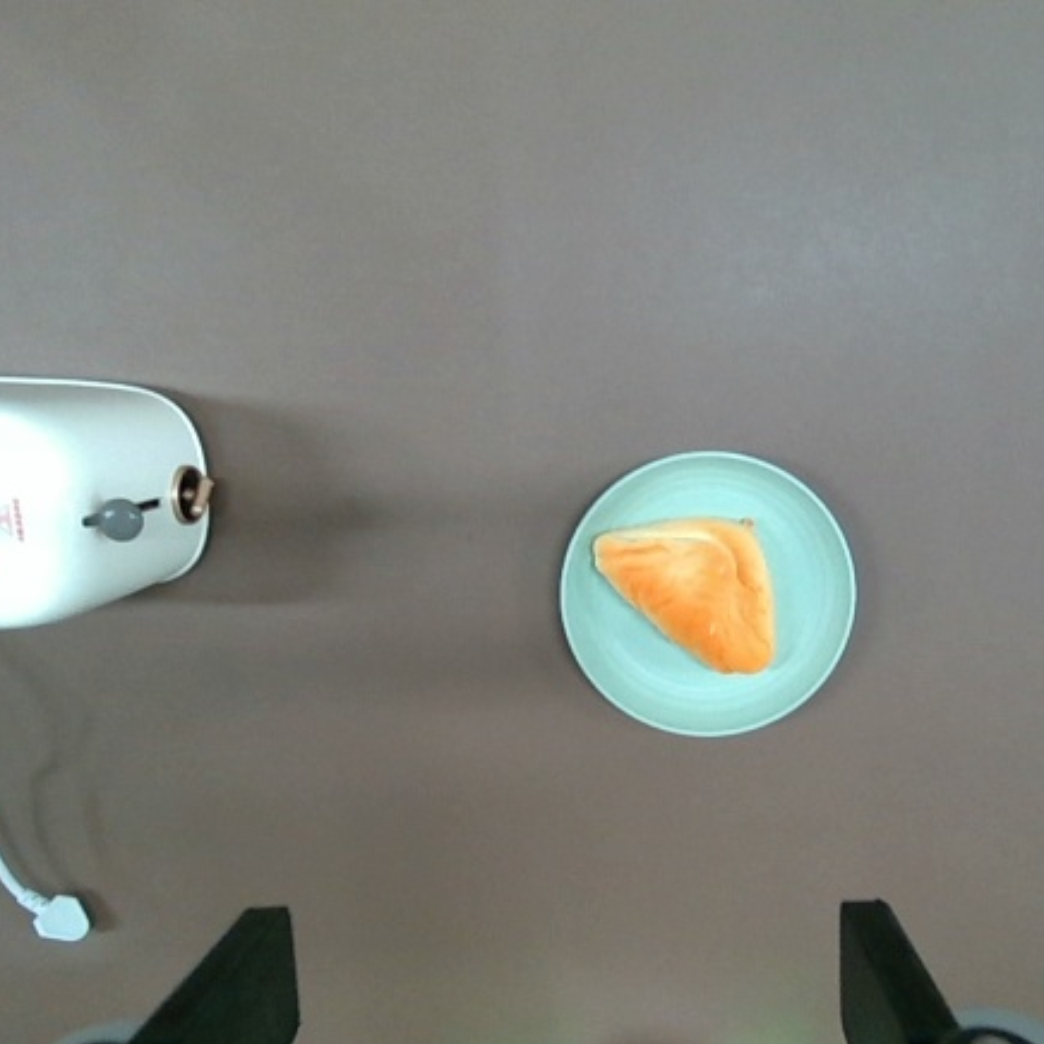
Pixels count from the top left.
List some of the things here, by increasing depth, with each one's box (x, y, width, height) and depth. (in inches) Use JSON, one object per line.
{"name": "orange bread slice", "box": [593, 518, 182, 156], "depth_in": 23.7}
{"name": "light green plate", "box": [559, 451, 298, 286], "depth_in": 25.6}

